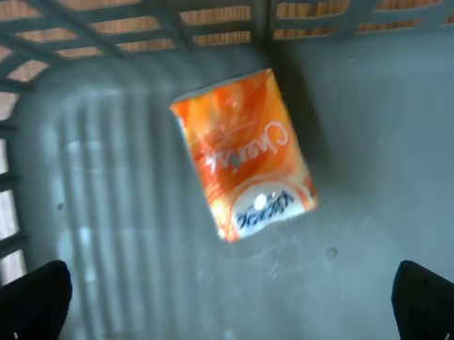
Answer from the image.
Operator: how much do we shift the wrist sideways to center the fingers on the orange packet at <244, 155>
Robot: right: 0.4 inches
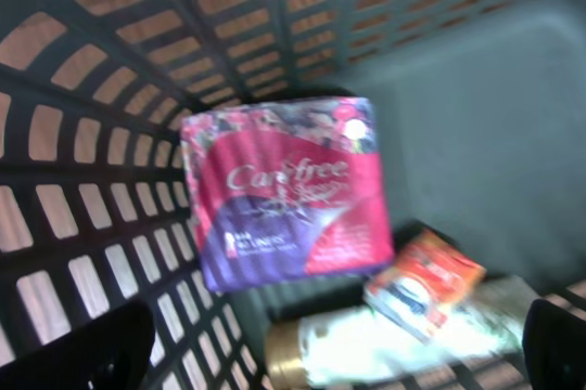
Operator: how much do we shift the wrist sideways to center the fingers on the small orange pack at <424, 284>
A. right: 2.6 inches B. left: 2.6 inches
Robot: A
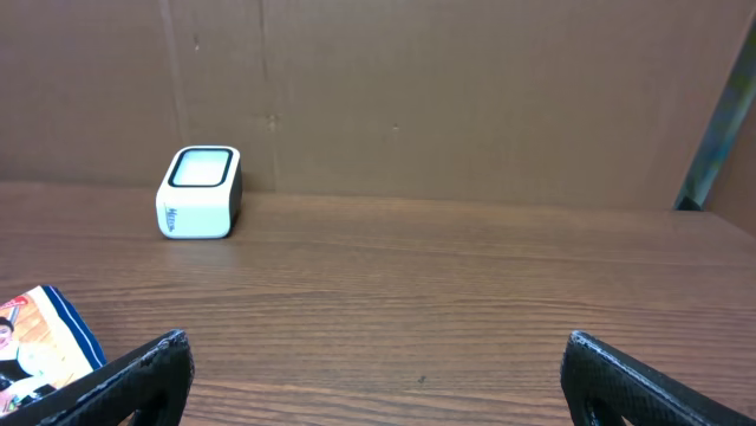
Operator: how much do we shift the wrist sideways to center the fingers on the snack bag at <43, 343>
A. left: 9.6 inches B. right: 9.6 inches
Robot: A
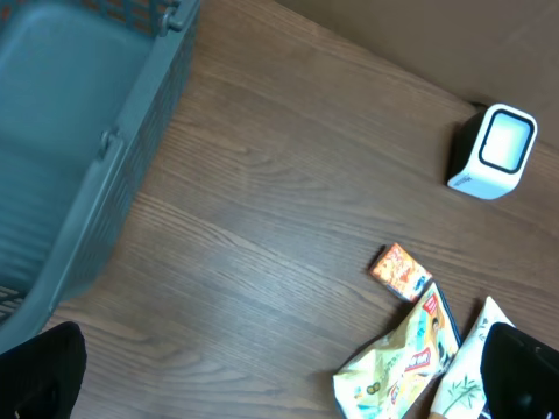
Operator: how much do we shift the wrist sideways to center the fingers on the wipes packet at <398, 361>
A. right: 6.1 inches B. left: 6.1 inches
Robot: A
